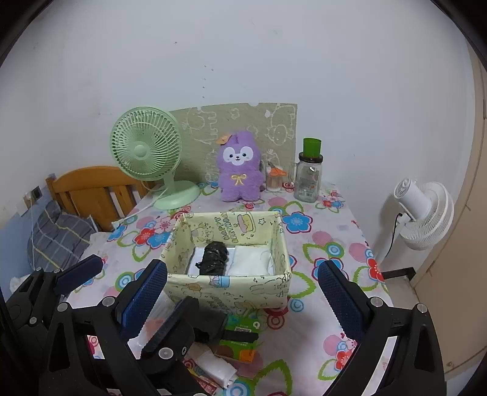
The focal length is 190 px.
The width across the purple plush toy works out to 12cm.
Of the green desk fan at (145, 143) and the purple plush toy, the purple plush toy is less tall.
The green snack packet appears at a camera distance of 22cm.
